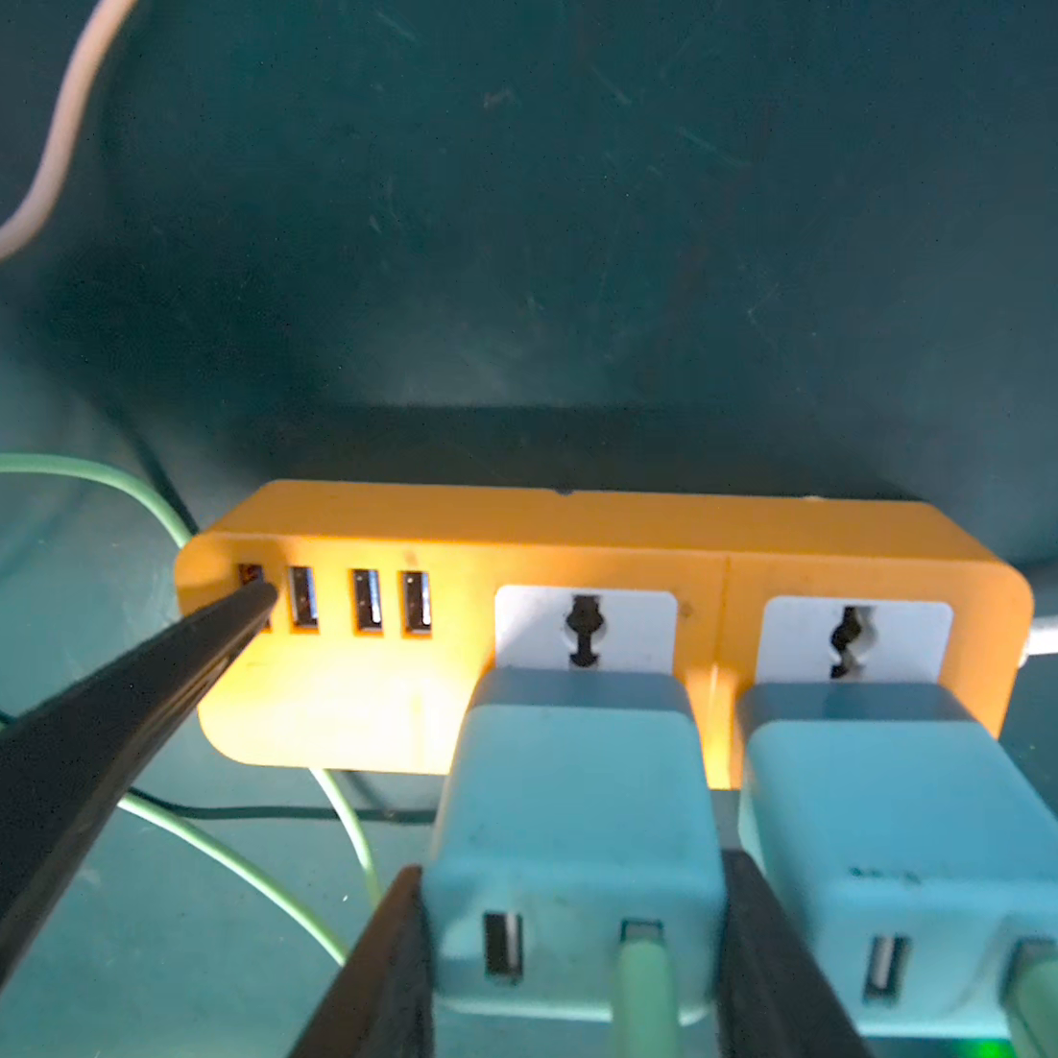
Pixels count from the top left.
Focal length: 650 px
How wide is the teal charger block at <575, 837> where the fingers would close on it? 3.9 cm
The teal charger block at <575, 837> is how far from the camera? 8.7 cm
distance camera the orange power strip 12.9 cm
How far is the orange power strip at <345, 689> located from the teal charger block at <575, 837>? 6.2 cm
